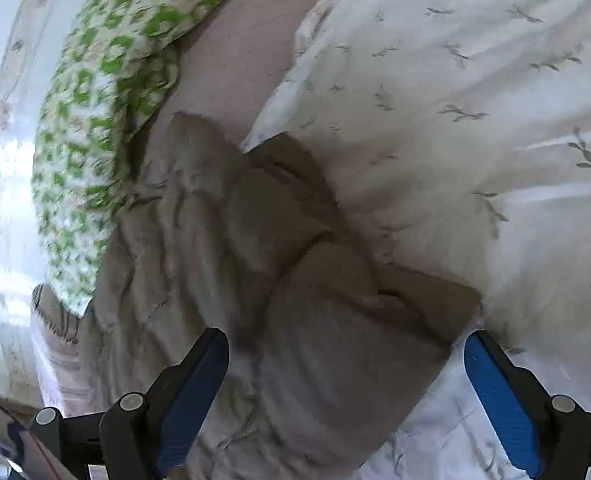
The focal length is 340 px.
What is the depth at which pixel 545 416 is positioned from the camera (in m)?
0.056

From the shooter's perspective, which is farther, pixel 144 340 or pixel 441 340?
pixel 144 340

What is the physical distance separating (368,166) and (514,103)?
0.303 feet

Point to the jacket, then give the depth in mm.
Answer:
[308,310], 107 mm

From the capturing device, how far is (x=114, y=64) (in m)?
0.295

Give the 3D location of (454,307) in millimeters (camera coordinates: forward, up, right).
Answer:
(109, -24, 56)

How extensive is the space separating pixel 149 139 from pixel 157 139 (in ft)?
0.044

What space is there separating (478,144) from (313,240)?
0.273 ft

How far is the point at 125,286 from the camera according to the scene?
251mm

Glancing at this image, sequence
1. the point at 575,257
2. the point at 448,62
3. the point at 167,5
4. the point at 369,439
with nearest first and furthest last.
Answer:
the point at 575,257 < the point at 369,439 < the point at 448,62 < the point at 167,5

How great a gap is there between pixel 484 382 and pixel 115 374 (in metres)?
0.242

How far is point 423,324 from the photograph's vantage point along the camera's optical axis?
103 mm

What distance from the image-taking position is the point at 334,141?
232 millimetres

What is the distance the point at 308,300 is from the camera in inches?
4.27

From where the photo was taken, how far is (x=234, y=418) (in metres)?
0.127

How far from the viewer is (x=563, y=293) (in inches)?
3.33

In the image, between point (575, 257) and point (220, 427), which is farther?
point (220, 427)

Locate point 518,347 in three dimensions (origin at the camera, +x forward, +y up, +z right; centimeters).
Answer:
(9.5, -3.8, 7.6)
